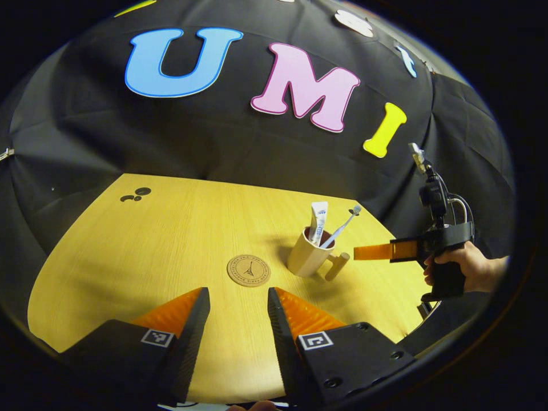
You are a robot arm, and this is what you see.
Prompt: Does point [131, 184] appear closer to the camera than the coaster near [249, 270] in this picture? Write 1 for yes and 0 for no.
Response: 0

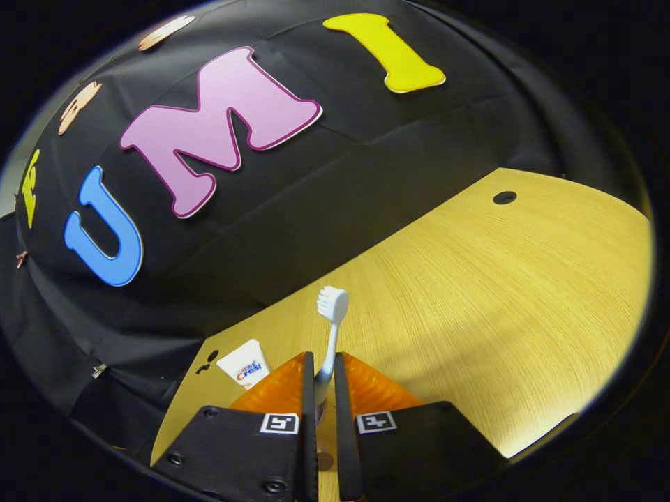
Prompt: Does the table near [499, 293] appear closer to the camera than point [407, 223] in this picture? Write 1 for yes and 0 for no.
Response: 1

